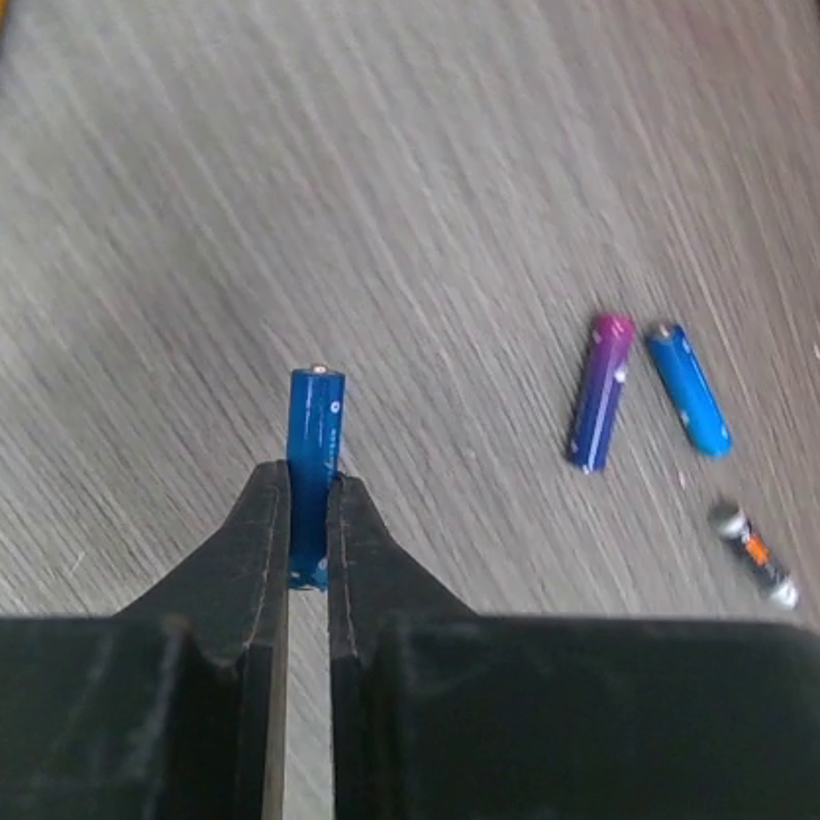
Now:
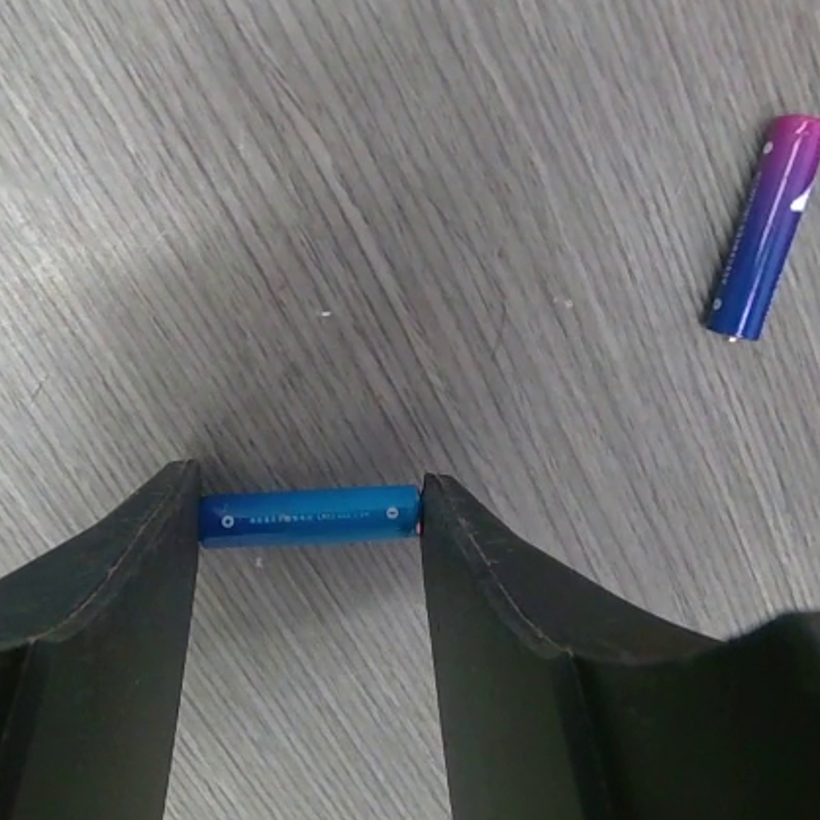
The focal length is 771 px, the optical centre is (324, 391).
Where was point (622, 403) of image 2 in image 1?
[515, 522]
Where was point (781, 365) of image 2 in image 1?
[620, 484]
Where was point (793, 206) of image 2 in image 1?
[617, 377]
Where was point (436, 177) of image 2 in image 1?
[374, 372]
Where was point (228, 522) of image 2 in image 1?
moved
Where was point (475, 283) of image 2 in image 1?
[406, 446]
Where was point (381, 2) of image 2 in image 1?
[330, 253]
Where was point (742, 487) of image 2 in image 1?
[602, 574]
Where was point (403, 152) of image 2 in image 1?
[350, 356]
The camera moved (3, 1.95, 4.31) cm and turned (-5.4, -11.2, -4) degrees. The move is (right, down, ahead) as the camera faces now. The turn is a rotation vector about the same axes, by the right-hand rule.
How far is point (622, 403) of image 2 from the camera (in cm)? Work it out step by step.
In image 1: (515, 522)
Lens distortion: small
Corrected for the turn = (515, 522) rotated by (5.4, 11.2, 4) degrees = (674, 474)
Shift in y = 474 - 403 = 71 px
Pixels from centre = 474 - 391 = 83 px
Depth = (focal length * move down - pixels from centre * move ahead) / shift = (771 * 1.95 - 83 * 4.31) / 71 = (1503.45 - 357.73) / 71 = 1145.72 / 71 = 16.1 cm
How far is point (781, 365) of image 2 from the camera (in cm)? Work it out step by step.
In image 1: (620, 484)
Lens distortion: small
Corrected for the turn = (620, 484) rotated by (5.4, 11.2, 4) degrees = (800, 444)
Shift in y = 444 - 365 = 79 px
Pixels from centre = 444 - 391 = 53 px
Depth = (focal length * move down - pixels from centre * move ahead) / shift = (771 * 1.95 - 53 * 4.31) / 79 = (1503.45 - 228.43) / 79 = 1275.02 / 79 = 16.1 cm
